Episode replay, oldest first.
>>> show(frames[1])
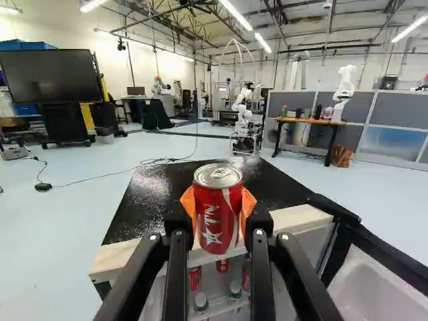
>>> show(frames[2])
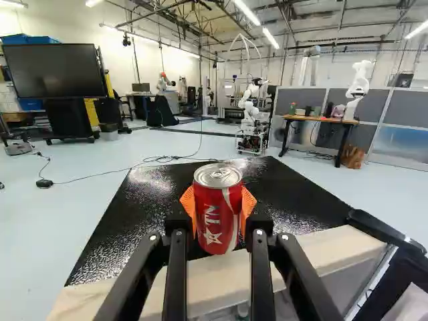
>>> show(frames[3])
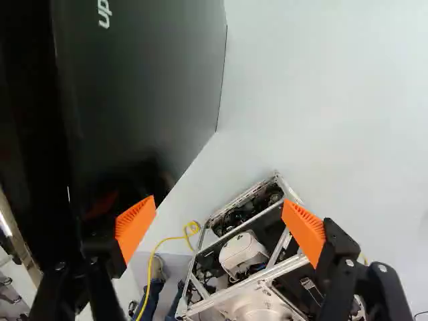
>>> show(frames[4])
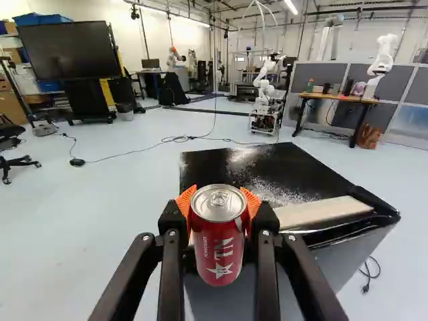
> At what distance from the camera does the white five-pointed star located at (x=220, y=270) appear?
About 0.17 m.
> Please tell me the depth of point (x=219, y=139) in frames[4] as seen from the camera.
About 2.83 m.
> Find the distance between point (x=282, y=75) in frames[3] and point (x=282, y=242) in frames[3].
About 0.72 m.
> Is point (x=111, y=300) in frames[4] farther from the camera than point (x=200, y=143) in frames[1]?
No.
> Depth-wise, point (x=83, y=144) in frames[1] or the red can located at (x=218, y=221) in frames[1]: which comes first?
The red can located at (x=218, y=221) in frames[1].
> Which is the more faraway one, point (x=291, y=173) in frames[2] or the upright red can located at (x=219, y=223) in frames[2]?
Point (x=291, y=173) in frames[2].
